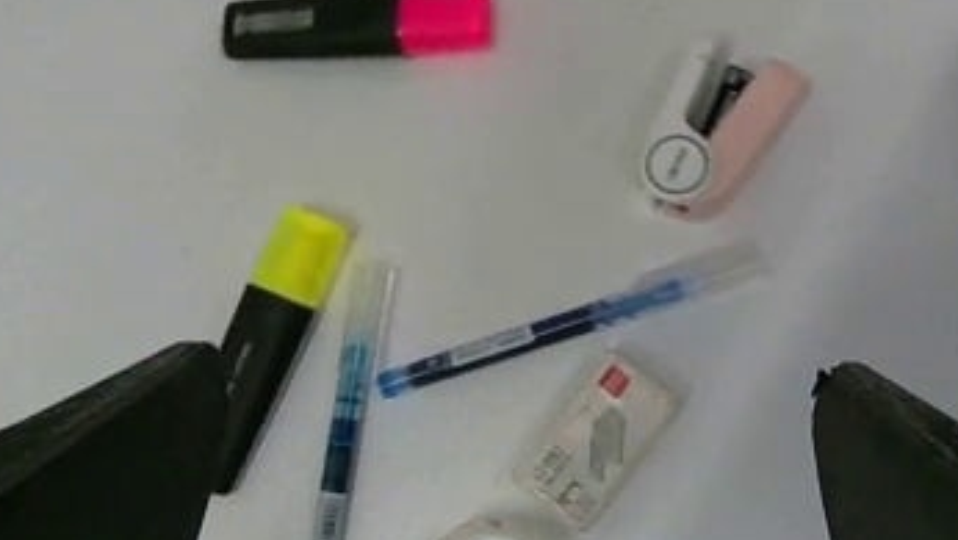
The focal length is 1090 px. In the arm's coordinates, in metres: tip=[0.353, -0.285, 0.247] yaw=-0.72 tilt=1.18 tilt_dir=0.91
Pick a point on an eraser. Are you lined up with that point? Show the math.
Eraser: pixel (602, 433)
Where the gripper would land if lowered vertically: (638, 501)
Gap right in the picture ≈ -0.010 m
Gap up in the picture ≈ 0.020 m
Picture right, in the arm's axes = (cos(yaw), sin(yaw)) = (cos(-0.72), sin(-0.72)) = (0.752, -0.659)
Picture up, in the arm's axes = (-sin(yaw), cos(yaw)) = (0.659, 0.752)
Move = gap right × picture right + gap up × picture up = -0.010 × (0.752, -0.659) + 0.020 × (0.659, 0.752) = (0.006, 0.022) m
New position = tip + move = (0.353, -0.285) + (0.006, 0.022) = (0.359, -0.263) m
Length of the move = √(0.006² + 0.022²) = 0.023 m
Lined up (within 0.02 m)? 0.023 ≥ 0.02, so no
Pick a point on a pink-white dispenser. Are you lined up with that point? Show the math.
Pink-white dispenser: pixel (724, 131)
Where the gripper would land if lowered vertically: (638, 501)
Gap right in the picture ≈ 0.033 m
Gap up in the picture ≈ 0.120 m
Picture right, in the arm's axes = (cos(yaw), sin(yaw)) = (cos(-0.72), sin(-0.72)) = (0.752, -0.659)
Picture up, in the arm's axes = (-sin(yaw), cos(yaw)) = (0.659, 0.752)
Move = gap right × picture right + gap up × picture up = 0.033 × (0.752, -0.659) + 0.120 × (0.659, 0.752) = (0.104, 0.068) m
New position = tip + move = (0.353, -0.285) + (0.104, 0.068) = (0.457, -0.217) m
Length of the move = √(0.104² + 0.068²) = 0.124 m
Lined up (within 0.02 m)? 0.124 ≥ 0.02, so no
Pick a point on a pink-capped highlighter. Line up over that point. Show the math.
Pink-capped highlighter: pixel (358, 20)
Where the gripper would land if lowered vertically: (638, 501)
Gap right in the picture ≈ -0.101 m
Gap up in the picture ≈ 0.175 m
Picture right, in the arm's axes = (cos(yaw), sin(yaw)) = (cos(-0.72), sin(-0.72)) = (0.752, -0.659)
Picture up, in the arm's axes = (-sin(yaw), cos(yaw)) = (0.659, 0.752)
Move = gap right × picture right + gap up × picture up = -0.101 × (0.752, -0.659) + 0.175 × (0.659, 0.752) = (0.039, 0.198) m
New position = tip + move = (0.353, -0.285) + (0.039, 0.198) = (0.392, -0.087) m
Length of the move = √(0.039² + 0.198²) = 0.202 m
Already lined up (within 0.02 m)? 0.202 ≥ 0.02, so no
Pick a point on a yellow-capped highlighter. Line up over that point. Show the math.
Yellow-capped highlighter: pixel (272, 308)
Where the gripper would land if lowered vertically: (638, 501)
Gap right in the picture ≈ -0.127 m
Gap up in the picture ≈ 0.066 m
Picture right, in the arm's axes = (cos(yaw), sin(yaw)) = (cos(-0.72), sin(-0.72)) = (0.752, -0.659)
Picture up, in the arm's axes = (-sin(yaw), cos(yaw)) = (0.659, 0.752)
Move = gap right × picture right + gap up × picture up = -0.127 × (0.752, -0.659) + 0.066 × (0.659, 0.752) = (-0.052, 0.133) m
New position = tip + move = (0.353, -0.285) + (-0.052, 0.133) = (0.301, -0.152) m
Length of the move = √((-0.052)² + 0.133²) = 0.143 m
Already lined up (within 0.02 m)? 0.143 ≥ 0.02, so no
